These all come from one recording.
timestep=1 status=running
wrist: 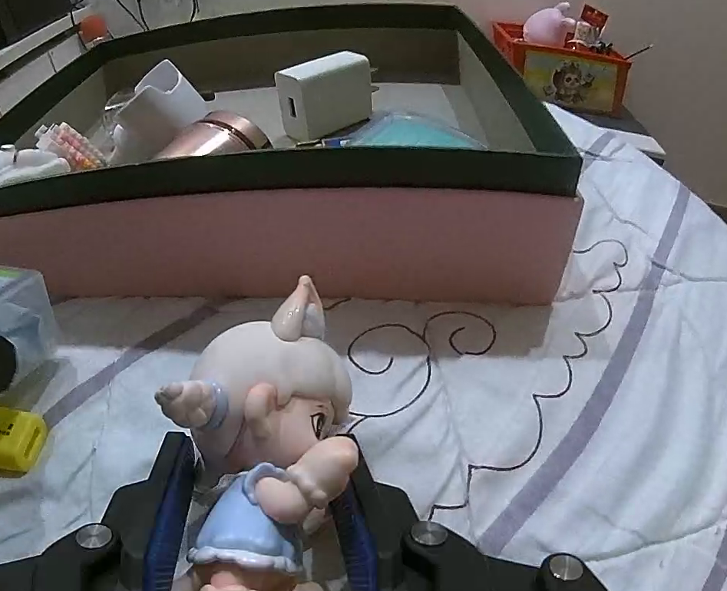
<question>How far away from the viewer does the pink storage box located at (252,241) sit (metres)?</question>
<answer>The pink storage box located at (252,241) sits about 0.153 m away.</answer>
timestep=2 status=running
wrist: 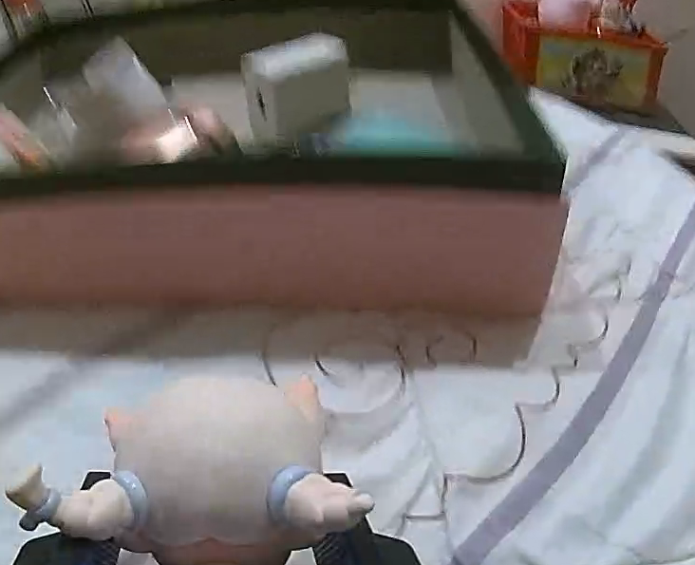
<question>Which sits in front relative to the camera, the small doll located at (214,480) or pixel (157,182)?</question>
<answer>The small doll located at (214,480) is closest.</answer>
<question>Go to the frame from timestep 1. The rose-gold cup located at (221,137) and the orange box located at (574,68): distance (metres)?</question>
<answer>roughly 1.107 m</answer>
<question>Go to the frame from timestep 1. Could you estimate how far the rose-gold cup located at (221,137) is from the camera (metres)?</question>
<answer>Roughly 0.172 m from the viewpoint.</answer>
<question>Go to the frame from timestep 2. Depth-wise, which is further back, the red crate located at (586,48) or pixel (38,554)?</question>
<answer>The red crate located at (586,48), it's more distant.</answer>
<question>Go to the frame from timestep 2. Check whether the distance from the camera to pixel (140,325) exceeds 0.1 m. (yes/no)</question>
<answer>Yes</answer>
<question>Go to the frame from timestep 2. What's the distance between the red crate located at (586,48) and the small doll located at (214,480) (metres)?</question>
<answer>About 1.194 m, straight-line.</answer>
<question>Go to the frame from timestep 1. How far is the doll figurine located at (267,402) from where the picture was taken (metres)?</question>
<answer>Somewhere near 0.092 m.</answer>
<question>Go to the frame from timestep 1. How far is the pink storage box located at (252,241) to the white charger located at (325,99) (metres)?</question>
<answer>I'd say 0.121 m.</answer>
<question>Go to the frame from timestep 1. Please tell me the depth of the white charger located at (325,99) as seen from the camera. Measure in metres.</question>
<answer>The depth is 0.237 m.</answer>
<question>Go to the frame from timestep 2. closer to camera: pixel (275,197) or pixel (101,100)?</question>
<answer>That's pixel (275,197).</answer>
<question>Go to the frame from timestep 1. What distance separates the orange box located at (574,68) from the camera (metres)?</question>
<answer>Depth: 0.976 m.</answer>
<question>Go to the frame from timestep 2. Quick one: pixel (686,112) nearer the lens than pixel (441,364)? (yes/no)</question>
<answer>No</answer>
